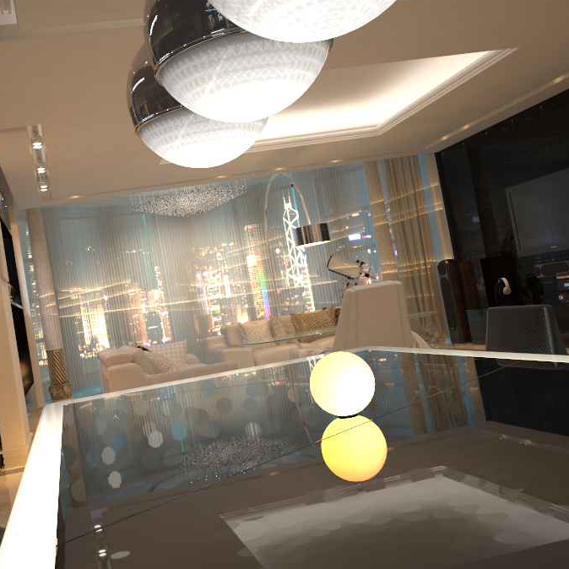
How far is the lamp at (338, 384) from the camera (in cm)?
147.6
